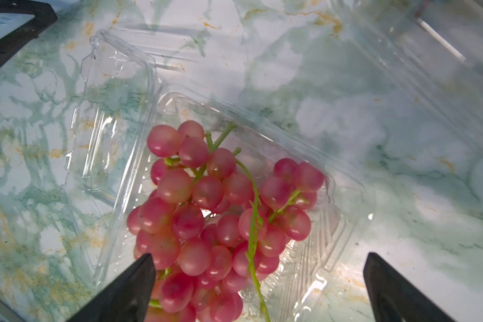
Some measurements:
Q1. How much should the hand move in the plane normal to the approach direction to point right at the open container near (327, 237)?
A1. Right 5.2 cm, down 3.8 cm.

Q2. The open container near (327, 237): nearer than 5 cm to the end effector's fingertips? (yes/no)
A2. No.

